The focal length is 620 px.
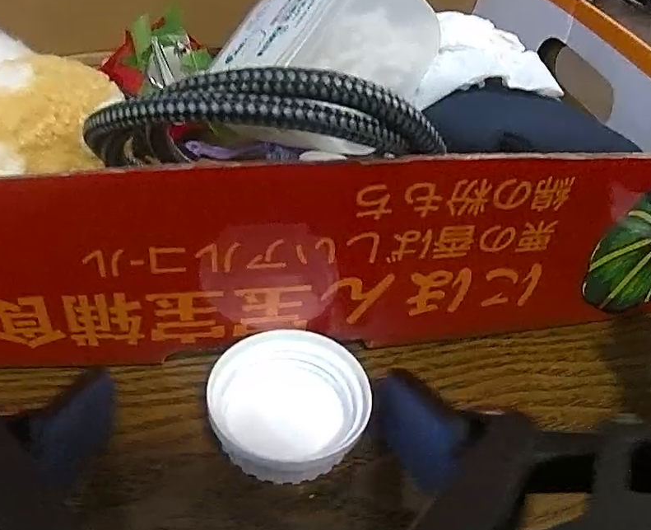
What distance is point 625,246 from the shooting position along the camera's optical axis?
174 mm

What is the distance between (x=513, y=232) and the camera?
15.9cm

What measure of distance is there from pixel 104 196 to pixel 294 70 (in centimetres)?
4.8

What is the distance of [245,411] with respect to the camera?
14.9 cm

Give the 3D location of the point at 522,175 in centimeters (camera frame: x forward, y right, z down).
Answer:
(14.5, 4.9, -2.1)

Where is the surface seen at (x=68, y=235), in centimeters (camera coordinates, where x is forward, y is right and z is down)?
(13.0, -5.8, -0.6)

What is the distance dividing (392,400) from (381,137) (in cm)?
5.7

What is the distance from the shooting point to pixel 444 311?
0.177 m

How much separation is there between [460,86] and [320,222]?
95mm

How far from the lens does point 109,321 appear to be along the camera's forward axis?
0.154m

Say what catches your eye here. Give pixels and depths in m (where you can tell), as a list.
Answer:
- white cap (289, 425): 0.148 m
- braided cable (256, 108)

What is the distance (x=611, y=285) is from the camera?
187 millimetres

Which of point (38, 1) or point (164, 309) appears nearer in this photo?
point (164, 309)

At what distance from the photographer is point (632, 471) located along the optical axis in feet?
0.295

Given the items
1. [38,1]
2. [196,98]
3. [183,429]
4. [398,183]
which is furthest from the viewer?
[38,1]

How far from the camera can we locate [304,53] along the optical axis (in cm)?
19.5

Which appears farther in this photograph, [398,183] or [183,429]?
[183,429]

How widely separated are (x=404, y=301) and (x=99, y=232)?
8.4cm
